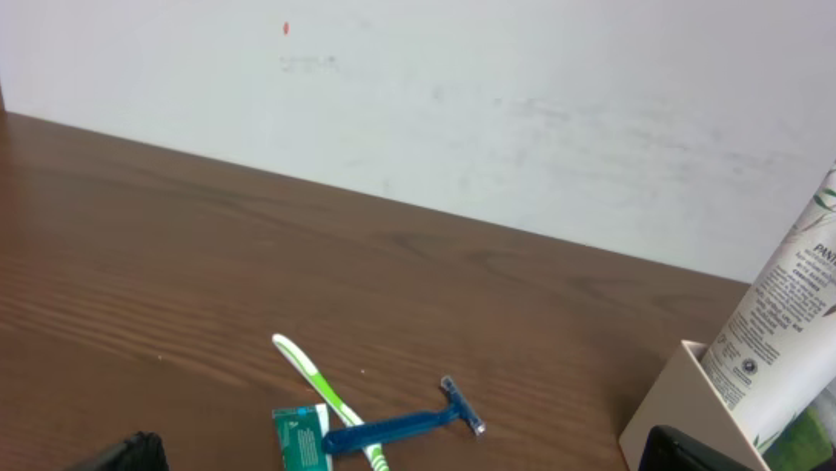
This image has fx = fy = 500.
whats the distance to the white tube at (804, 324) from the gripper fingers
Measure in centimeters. 24.9 cm, roughly.
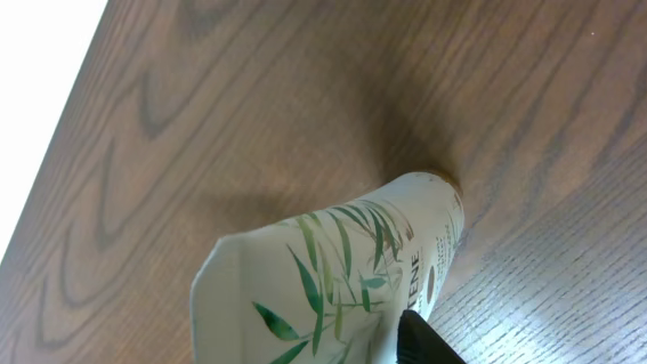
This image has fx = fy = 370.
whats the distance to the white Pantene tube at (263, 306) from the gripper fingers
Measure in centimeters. 3.9 cm, roughly.
